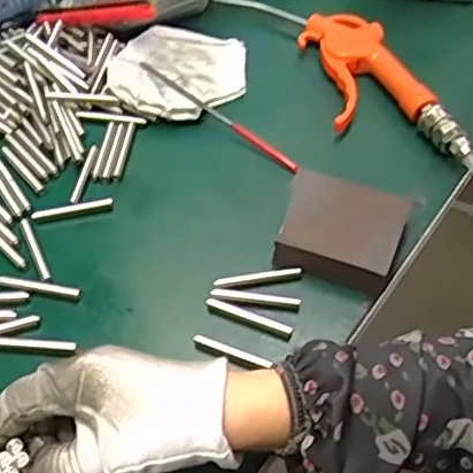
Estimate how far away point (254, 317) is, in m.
0.41
